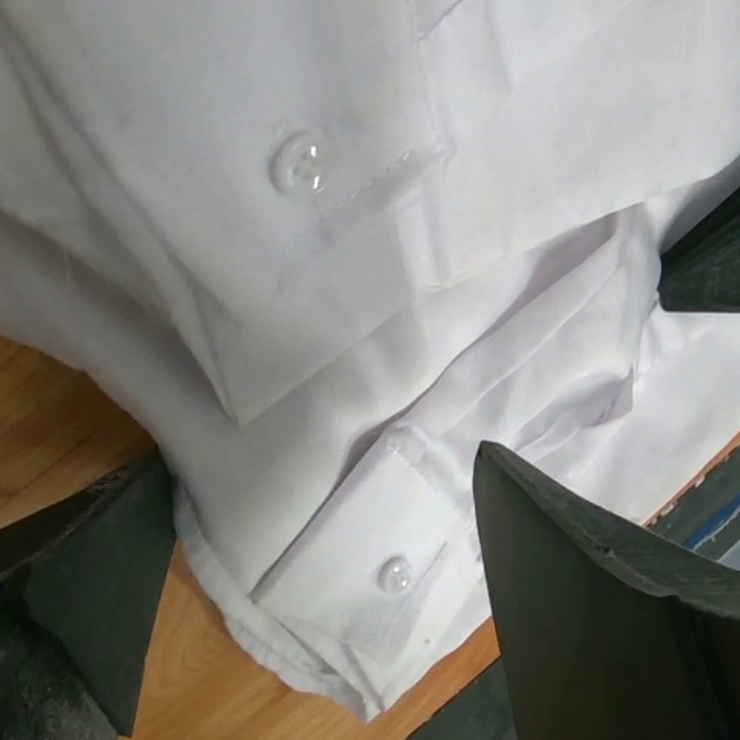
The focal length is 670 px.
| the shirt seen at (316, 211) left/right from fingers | left 0.001 m |
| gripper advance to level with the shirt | 0.014 m |
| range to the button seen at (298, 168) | 0.110 m |
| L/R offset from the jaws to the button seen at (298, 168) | left 0.004 m |
